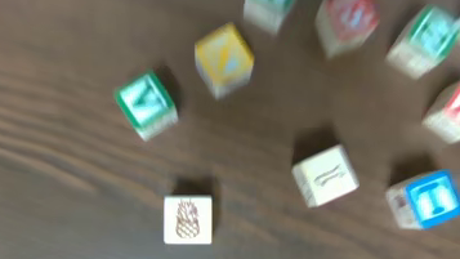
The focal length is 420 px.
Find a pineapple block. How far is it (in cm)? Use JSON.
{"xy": [187, 210], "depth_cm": 26.8}
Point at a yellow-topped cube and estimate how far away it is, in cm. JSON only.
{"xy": [224, 59], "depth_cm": 27.9}
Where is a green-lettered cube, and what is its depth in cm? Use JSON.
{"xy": [144, 101], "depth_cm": 27.5}
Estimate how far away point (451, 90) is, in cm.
28.9
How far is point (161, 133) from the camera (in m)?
0.304
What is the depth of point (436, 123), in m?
0.301
